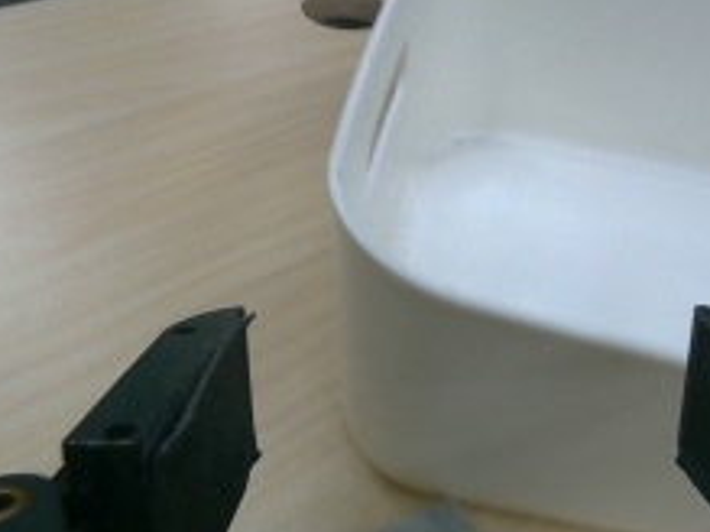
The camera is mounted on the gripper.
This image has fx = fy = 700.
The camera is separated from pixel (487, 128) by 12.8 in.
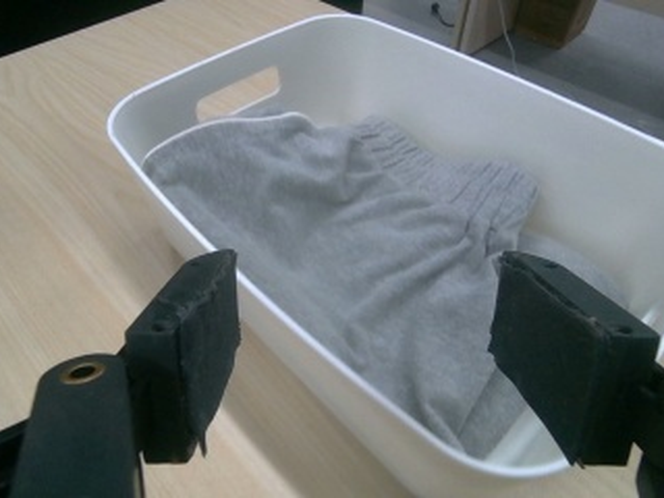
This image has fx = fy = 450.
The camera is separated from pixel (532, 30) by 70.3 in.
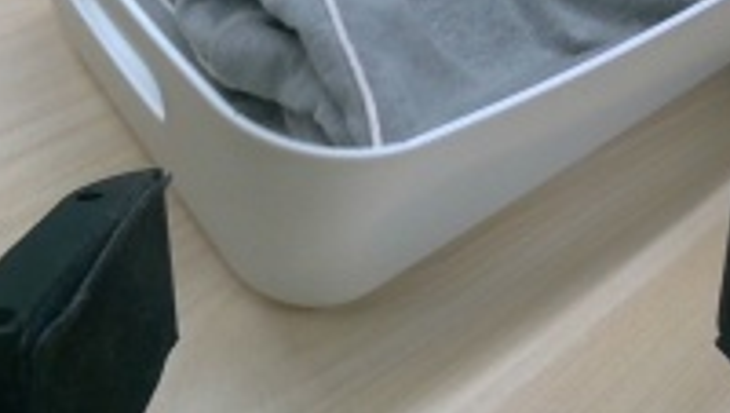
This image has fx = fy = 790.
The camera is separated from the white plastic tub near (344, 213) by 7.7 in.
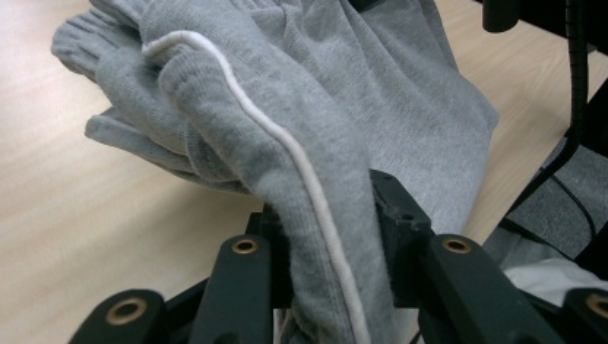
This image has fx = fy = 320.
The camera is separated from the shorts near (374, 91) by 7.2 in.
